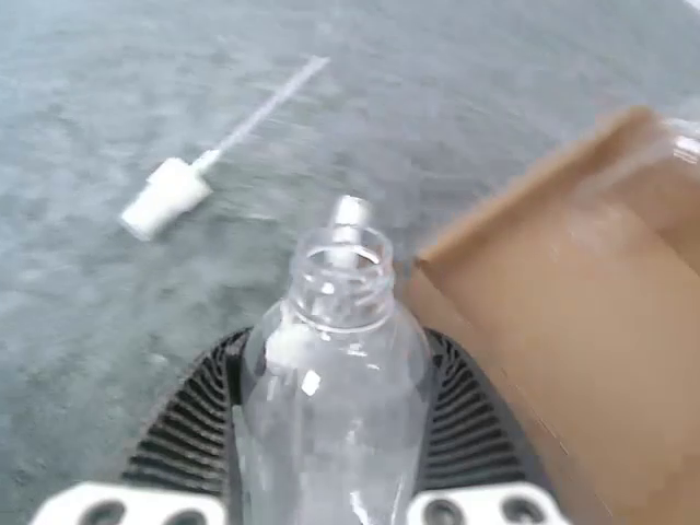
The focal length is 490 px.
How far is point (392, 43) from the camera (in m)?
0.305
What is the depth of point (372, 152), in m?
0.281
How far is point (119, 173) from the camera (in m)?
0.263
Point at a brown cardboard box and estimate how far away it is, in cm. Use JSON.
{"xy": [564, 283], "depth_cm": 27.0}
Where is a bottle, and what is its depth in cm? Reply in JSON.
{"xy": [336, 374], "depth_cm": 11.3}
